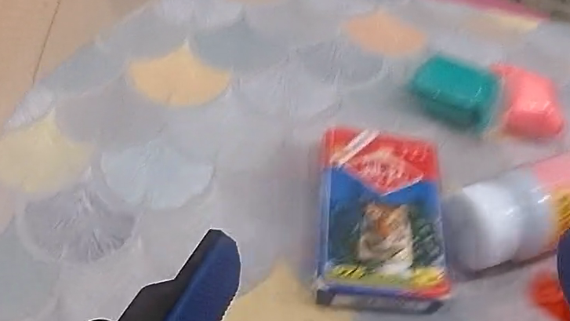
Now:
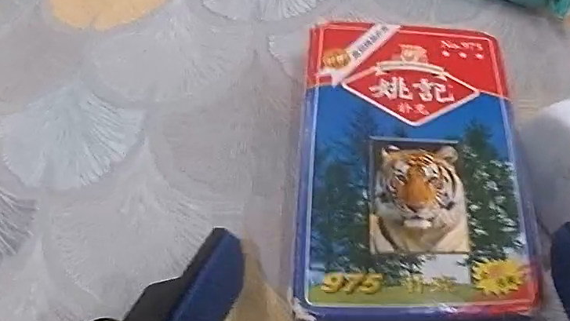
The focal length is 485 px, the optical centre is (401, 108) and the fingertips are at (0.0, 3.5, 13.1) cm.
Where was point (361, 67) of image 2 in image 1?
[355, 157]
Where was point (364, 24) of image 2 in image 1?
[357, 129]
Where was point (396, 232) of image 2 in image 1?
[372, 248]
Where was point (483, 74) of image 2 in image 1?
[426, 166]
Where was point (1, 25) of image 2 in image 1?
[92, 85]
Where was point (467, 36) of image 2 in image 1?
[418, 142]
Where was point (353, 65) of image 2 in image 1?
[350, 156]
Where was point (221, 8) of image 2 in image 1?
[259, 104]
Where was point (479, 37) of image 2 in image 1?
[426, 143]
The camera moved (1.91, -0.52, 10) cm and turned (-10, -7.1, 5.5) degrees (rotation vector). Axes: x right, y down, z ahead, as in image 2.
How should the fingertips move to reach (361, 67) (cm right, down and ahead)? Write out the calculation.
In image 1: (355, 157)
Lens distortion: small
Corrected for the turn = (355, 157) rotated by (10, 7.1, -5.5) degrees = (416, 73)
Shift in x = 416 - 361 = 55 px
Pixels from centre = 416 - 401 = 15 px
Depth = (focal length * move right - pixels from centre * move ahead) / shift = (485 * 1.91 - 15 * 10) / 55 = (926.35 - 150) / 55 = 776.35 / 55 = 14.1 cm
Right of the camera = (x - centre x) * depth / focal length = (361 - 401) * 14.1 / 485 = -1.2 cm
Down from the camera = (y - centre y) * depth / focal length = (67 - 108) * 14.1 / 485 = -1.2 cm
Offset = (right, down, depth) - fingertips = (-1.2, -1.2, 14.1) - (0.0, 3.5, 13.1) = (-1.2, -4.7, 1.0) cm
Between the fingers? no
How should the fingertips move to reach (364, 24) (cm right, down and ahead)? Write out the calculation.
In image 1: (357, 129)
Lens distortion: small
Corrected for the turn = (357, 129) rotated by (10, 7.1, -5.5) degrees = (415, 45)
Shift in x = 415 - 364 = 51 px
Pixels from centre = 415 - 401 = 14 px
Depth = (focal length * move right - pixels from centre * move ahead) / shift = (485 * 1.91 - 14 * 10) / 51 = (926.35 - 140) / 51 = 786.35 / 51 = 15.4 cm
Right of the camera = (x - centre x) * depth / focal length = (364 - 401) * 15.4 / 485 = -1.2 cm
Down from the camera = (y - centre y) * depth / focal length = (24 - 108) * 15.4 / 485 = -2.7 cm
Offset = (right, down, depth) - fingertips = (-1.2, -2.7, 15.4) - (0.0, 3.5, 13.1) = (-1.2, -6.2, 2.3) cm
Between the fingers? no
